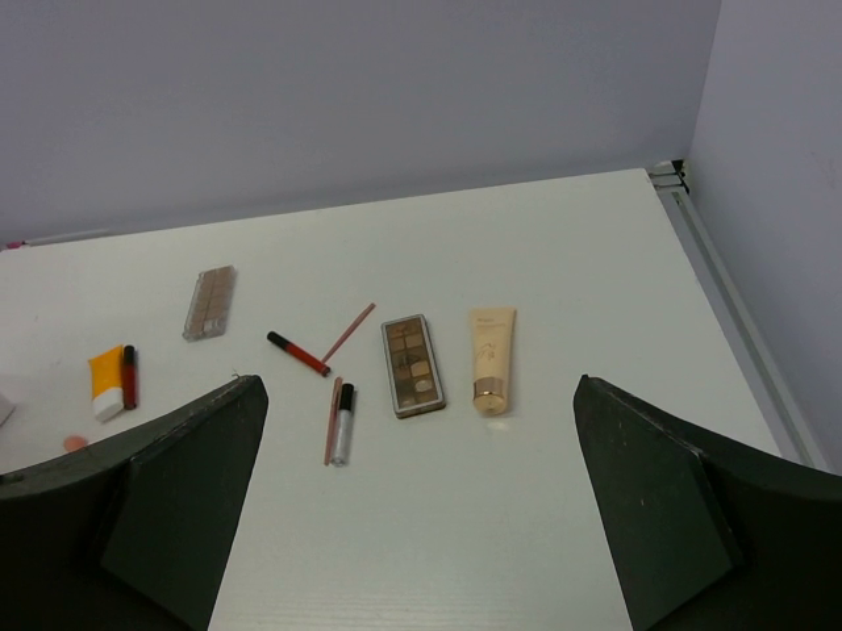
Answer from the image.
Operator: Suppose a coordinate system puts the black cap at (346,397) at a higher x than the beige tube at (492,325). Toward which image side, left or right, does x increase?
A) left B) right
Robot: A) left
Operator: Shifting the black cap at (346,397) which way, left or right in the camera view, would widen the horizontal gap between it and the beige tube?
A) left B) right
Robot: A) left
